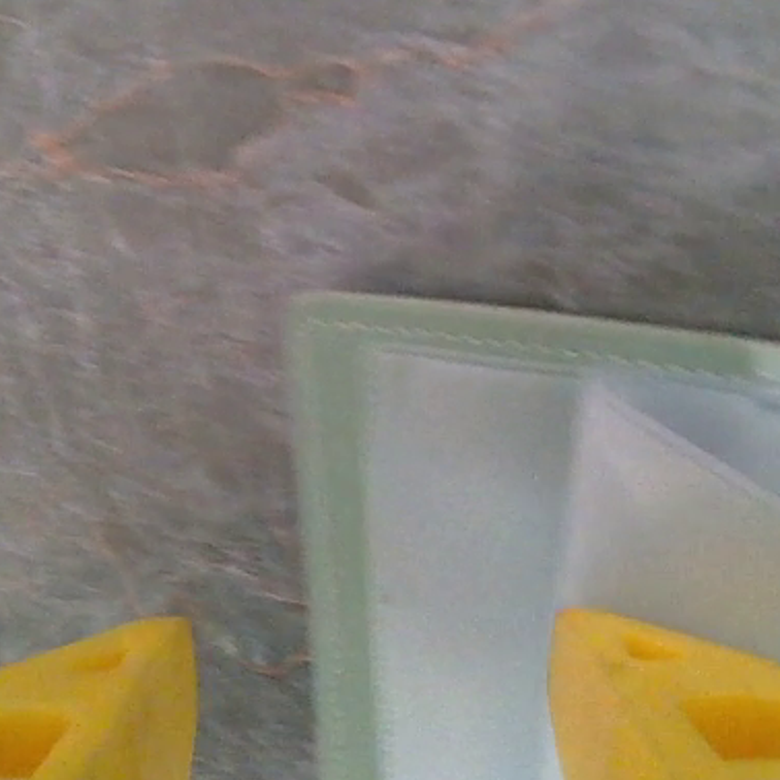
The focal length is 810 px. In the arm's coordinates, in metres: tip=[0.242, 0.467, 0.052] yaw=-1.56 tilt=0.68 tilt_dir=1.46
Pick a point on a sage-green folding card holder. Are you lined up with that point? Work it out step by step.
Sage-green folding card holder: pixel (506, 467)
Where the gripper would land, going straight down: (487, 539)
Offset right in the image ≈ 0.002 m
Offset up in the image ≈ 0.012 m
Image right, in the arm's axes = (cos(yaw), sin(yaw)) = (cos(-1.56), sin(-1.56)) = (0.011, -1.000)
Image up, in the arm's axes = (-sin(yaw), cos(yaw)) = (1.000, 0.011)
Move = offset right · image right + offset up · image up = 0.002 · (0.011, -1.000) + 0.012 · (1.000, 0.011) = (0.012, -0.002) m
Target = tip + move = (0.242, 0.467) + (0.012, -0.002) = (0.254, 0.465) m
Distance to move = √(0.012² + (-0.002)²) = 0.012 m
Lined up (within 0.02 m)? 0.012 < 0.02, so yes
